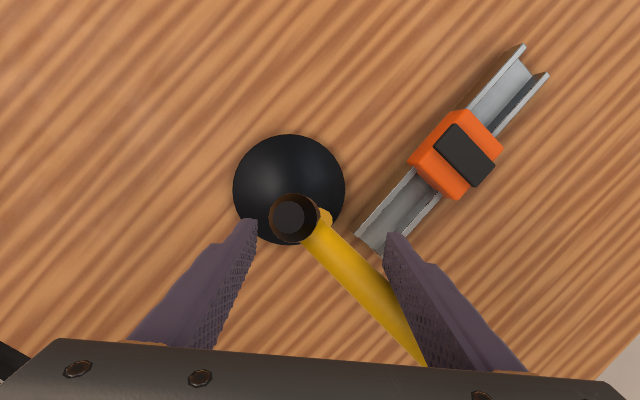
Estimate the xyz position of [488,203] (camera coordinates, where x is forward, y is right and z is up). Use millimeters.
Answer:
(381, 201, -4)

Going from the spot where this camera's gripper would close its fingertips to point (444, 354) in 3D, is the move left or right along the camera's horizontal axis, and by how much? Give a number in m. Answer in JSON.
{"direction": "right", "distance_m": 0.042}

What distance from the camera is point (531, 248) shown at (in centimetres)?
40.0

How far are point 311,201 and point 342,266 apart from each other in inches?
1.77

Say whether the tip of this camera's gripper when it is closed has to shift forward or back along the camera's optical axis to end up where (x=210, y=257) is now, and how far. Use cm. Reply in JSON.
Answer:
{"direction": "back", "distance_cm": 6.6}

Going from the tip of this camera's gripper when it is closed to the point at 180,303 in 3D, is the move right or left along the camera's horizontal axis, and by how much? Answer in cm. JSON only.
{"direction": "left", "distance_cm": 4.7}

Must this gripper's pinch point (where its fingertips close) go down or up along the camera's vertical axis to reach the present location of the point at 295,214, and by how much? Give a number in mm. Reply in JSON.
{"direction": "up", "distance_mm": 19}

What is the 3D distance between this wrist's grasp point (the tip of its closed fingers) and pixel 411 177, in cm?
16.4

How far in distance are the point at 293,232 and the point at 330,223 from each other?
0.11m

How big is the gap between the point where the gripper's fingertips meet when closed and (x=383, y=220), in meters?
0.16

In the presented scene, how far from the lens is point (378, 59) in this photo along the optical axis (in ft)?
1.10

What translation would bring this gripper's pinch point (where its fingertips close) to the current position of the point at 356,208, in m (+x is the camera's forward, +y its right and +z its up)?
(0.154, 0.040, 0.018)

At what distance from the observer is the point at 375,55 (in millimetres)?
334

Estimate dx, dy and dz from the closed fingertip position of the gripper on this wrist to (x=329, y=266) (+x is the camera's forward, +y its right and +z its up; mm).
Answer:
(-10, 5, -13)

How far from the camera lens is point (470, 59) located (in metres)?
0.35

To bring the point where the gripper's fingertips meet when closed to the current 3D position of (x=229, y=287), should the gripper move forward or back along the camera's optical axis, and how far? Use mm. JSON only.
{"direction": "back", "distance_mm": 71}

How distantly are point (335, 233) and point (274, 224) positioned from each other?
0.04m

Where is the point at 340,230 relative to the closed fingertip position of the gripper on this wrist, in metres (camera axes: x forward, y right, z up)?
(0.156, 0.023, -0.007)

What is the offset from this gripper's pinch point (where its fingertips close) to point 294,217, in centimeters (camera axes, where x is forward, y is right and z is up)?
(-1.3, -1.6, 1.7)

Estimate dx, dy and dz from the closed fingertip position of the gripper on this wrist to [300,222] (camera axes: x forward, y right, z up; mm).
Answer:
(-14, -12, 14)
